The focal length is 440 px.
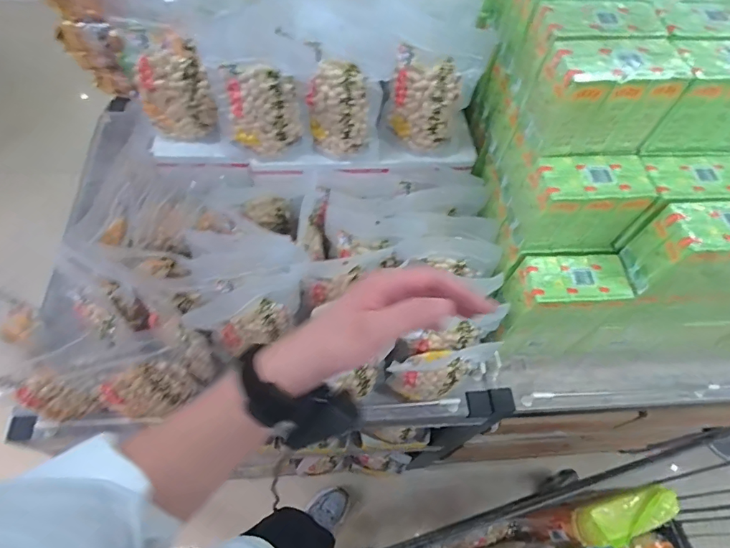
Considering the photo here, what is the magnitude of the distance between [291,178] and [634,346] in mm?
697

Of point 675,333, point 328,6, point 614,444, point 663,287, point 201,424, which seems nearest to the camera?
point 201,424

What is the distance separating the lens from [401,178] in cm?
80.0

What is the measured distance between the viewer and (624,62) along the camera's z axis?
1.740ft

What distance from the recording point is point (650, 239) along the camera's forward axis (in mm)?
629

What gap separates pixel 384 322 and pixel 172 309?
0.508m

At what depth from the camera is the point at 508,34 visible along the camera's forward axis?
0.711 meters

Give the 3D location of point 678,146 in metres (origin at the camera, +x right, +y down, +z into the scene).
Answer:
(0.445, -0.181, 0.632)

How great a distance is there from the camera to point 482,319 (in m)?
0.693

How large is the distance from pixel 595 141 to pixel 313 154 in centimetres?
44.7

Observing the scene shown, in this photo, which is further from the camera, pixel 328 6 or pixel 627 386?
pixel 627 386

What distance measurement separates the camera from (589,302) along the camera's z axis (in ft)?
2.162

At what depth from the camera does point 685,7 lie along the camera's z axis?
613mm

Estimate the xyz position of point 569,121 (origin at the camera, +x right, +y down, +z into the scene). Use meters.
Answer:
(0.258, -0.192, 0.561)

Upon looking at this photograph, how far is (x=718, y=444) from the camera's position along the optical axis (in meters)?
0.874

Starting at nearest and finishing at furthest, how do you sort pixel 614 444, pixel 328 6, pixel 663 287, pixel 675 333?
pixel 663 287, pixel 328 6, pixel 675 333, pixel 614 444

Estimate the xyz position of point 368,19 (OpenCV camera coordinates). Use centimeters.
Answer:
(0.6, -41.7, 72.8)

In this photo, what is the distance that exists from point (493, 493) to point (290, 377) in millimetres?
1672

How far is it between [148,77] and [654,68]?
69.2 centimetres

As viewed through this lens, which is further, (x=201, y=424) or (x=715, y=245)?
(x=715, y=245)

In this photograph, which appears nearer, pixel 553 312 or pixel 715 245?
pixel 715 245

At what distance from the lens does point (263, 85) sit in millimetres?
647

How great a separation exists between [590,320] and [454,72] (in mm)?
451
